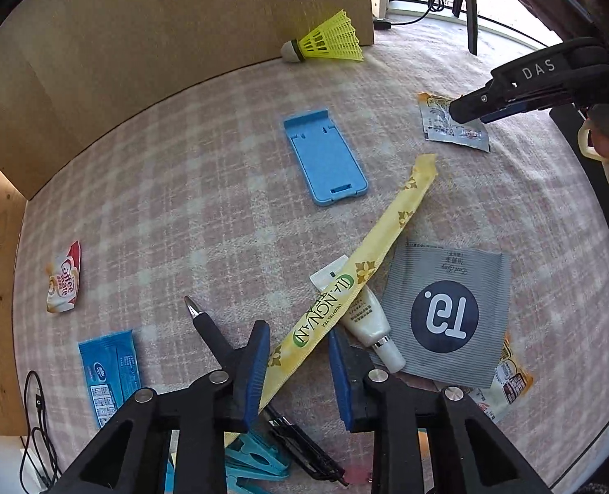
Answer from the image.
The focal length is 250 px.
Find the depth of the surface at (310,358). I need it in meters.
0.130 m
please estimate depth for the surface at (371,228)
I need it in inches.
5.8 in
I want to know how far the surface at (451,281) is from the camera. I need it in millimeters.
125 mm
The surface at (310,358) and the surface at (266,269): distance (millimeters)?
57 mm
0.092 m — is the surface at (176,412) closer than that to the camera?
yes
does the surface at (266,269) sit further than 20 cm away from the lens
no
